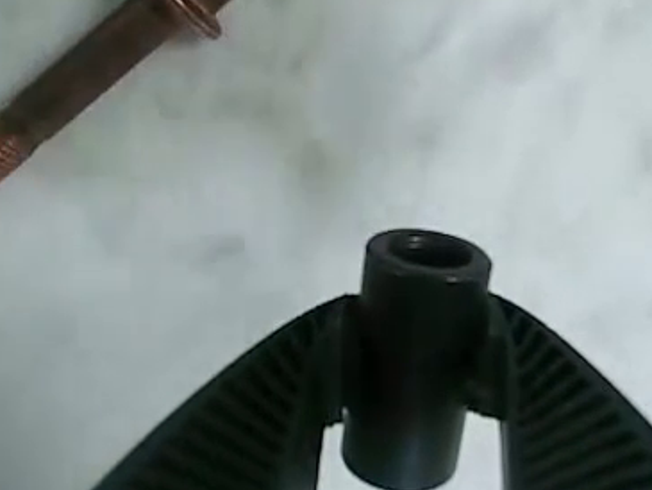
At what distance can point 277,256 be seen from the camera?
0.157m

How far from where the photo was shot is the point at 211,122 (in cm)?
15.4

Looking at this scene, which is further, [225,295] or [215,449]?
[225,295]

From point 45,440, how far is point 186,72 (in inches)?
2.92

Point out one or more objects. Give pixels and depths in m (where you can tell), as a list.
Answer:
- copper bolt (68, 81): 0.147 m
- smooth black held sleeve (420, 269)

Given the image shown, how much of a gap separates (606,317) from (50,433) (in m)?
0.109

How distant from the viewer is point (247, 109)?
0.503 feet

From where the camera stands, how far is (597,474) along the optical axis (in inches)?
3.45

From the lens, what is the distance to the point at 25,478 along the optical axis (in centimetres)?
16.4

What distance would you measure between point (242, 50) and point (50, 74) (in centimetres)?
3.3

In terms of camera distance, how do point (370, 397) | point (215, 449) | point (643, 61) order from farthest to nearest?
point (643, 61)
point (370, 397)
point (215, 449)

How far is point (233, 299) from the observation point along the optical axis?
0.158 metres

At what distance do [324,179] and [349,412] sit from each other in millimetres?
50

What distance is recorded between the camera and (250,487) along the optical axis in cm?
9.0

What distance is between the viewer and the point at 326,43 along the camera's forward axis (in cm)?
15.1

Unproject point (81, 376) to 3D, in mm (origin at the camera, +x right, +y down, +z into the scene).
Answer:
(-45, 25, 161)

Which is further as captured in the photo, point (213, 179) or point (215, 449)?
point (213, 179)

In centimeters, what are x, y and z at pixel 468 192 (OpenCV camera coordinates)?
(2.7, -1.0, 15.3)
